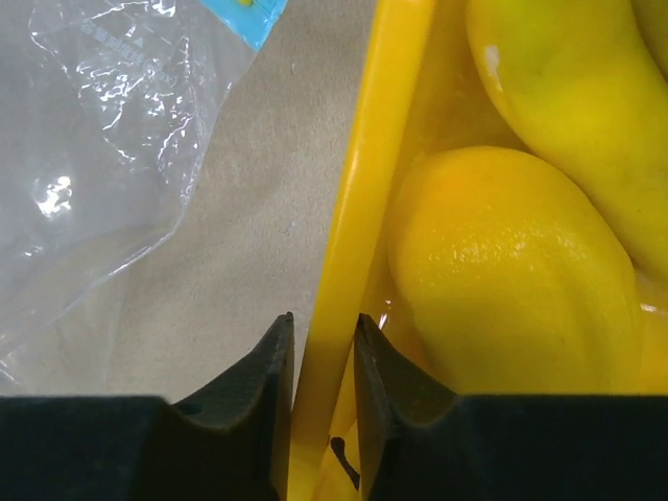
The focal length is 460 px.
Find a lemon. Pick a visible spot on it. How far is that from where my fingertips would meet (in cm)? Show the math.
Where the fingertips would meet: at (324, 337), depth ≈ 14.8 cm
Lemon: at (510, 263), depth ≈ 10.9 cm
Forward = object depth - fingertip depth = 10.9 - 14.8 = -3.9 cm
Right of the fingertips ≈ 4.5 cm
Down from the fingertips ≈ -2.5 cm
Total distance = √(forward² + right² + down²) = √((-3.9)² + 4.5² + (-2.5)²) = 6.5 cm
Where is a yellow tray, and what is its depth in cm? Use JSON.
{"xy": [424, 112], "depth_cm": 14.4}
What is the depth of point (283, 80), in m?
0.161
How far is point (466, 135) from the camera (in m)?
0.148
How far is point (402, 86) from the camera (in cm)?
9.8
